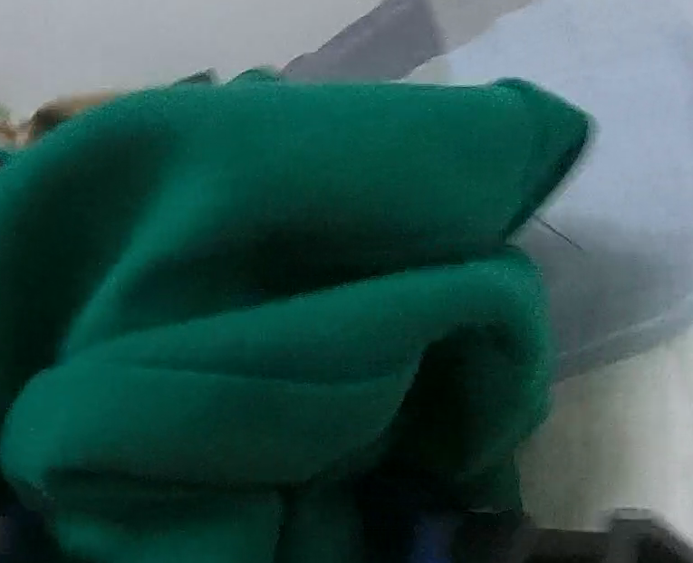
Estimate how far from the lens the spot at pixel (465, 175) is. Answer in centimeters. 10.1
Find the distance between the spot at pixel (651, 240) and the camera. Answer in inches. 7.2
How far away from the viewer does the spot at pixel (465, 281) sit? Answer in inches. 3.7
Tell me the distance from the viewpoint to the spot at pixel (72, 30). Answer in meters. 1.592
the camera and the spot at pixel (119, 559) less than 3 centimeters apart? no
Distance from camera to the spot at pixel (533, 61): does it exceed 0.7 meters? no
